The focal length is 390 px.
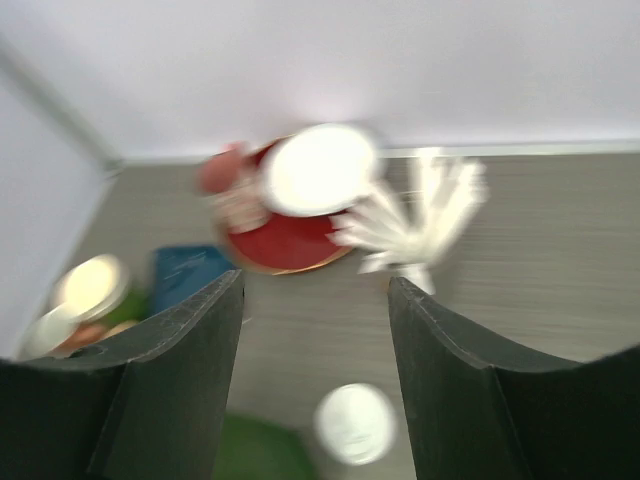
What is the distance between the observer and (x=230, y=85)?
688 mm

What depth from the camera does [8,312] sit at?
2.440 ft

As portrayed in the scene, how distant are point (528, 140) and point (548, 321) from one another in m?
0.313

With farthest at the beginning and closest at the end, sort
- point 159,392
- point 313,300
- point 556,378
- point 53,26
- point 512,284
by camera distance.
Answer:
point 53,26, point 313,300, point 512,284, point 159,392, point 556,378

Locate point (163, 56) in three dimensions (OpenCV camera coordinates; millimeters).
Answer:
(-270, -313, 663)

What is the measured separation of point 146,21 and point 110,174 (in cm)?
42.3

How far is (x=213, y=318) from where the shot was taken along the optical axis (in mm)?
107

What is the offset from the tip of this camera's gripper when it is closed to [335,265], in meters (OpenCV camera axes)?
(0.025, 0.023, 0.470)

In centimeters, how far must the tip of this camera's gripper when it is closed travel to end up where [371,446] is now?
38.0

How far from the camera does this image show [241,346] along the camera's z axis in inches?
23.18

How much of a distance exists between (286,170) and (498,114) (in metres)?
0.363

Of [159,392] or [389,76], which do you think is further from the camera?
[389,76]

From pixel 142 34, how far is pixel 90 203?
0.422 meters

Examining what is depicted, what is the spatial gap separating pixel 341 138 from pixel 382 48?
0.547 ft

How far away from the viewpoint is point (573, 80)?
1.809 ft

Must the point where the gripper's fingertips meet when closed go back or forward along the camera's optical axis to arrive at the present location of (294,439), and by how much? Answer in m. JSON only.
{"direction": "forward", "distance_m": 0.342}

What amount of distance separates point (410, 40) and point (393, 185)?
0.223 metres

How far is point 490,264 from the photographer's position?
555 millimetres

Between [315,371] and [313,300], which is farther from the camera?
[313,300]

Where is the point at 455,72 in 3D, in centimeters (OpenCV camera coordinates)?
(20.0, -24.9, 58.0)

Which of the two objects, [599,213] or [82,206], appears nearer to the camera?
[599,213]

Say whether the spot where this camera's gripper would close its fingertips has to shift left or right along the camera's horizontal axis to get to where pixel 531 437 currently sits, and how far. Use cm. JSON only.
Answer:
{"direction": "right", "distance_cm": 3.2}

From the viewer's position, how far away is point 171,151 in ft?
2.880

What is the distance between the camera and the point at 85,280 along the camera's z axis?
1.868ft

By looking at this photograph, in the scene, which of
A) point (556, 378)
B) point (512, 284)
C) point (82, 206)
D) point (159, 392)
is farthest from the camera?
point (82, 206)

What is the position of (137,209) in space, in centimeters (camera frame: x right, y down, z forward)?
(-38.0, -6.2, 80.5)

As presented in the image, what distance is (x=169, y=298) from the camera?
651 millimetres
